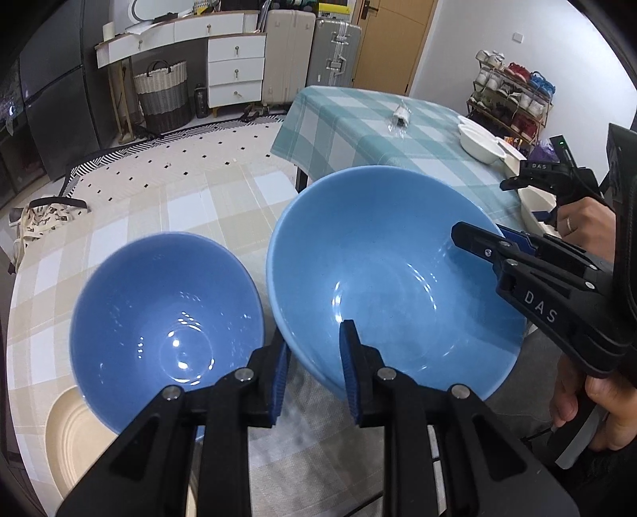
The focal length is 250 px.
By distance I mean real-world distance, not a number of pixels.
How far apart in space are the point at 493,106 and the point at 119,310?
7.778ft

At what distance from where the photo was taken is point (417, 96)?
83.34 inches

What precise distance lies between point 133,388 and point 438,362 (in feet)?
0.830

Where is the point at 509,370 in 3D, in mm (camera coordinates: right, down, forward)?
(118, 66, 104)

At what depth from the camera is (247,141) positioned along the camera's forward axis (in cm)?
112.8

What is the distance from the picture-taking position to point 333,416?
20.2cm

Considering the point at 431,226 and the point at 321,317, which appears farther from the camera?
the point at 431,226

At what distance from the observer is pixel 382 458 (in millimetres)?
178

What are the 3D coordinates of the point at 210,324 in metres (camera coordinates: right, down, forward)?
(-0.098, 0.056, 0.207)

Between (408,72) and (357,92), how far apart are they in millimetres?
2251

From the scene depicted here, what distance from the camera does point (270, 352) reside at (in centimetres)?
9.6

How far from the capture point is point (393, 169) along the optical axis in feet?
0.558

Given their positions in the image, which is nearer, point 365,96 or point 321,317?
point 321,317

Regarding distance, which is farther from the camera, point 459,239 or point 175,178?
point 175,178

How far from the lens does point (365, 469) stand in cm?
17.1

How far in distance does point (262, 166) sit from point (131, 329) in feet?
1.119

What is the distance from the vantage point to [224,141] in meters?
1.112

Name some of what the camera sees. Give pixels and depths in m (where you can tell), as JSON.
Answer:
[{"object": "beige checked table", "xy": [159, 207], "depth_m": 0.321}, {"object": "cream plate", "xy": [67, 438]}, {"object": "large light blue bowl", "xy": [390, 278], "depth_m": 0.195}]
